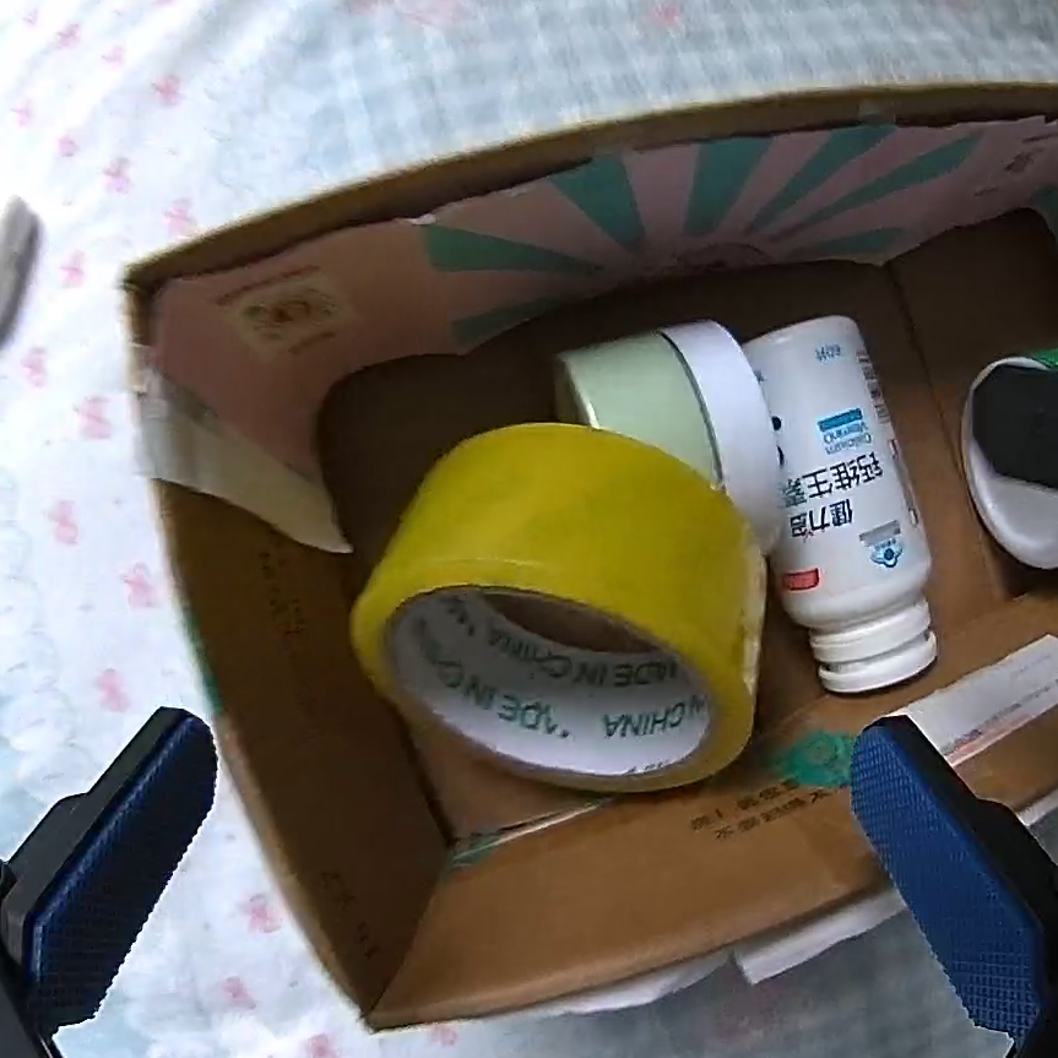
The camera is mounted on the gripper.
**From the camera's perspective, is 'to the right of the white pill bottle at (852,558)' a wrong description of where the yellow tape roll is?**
yes

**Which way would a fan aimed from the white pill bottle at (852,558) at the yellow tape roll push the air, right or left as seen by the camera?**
left

